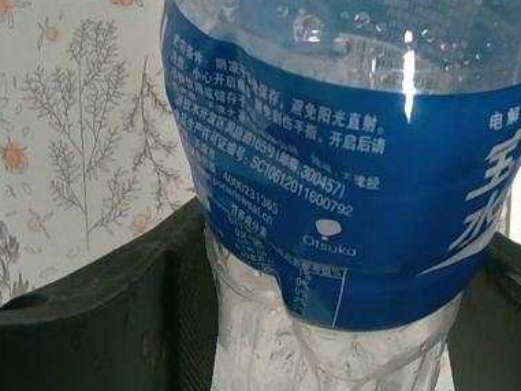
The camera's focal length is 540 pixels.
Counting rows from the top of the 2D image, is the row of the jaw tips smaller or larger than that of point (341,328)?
The row number is smaller for the jaw tips.

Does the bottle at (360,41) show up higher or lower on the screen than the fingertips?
In the image, the bottle at (360,41) appears higher than the fingertips.

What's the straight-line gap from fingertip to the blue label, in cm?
About 8.1 cm.

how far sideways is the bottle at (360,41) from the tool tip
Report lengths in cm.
About 0.3 cm to the right, I think.

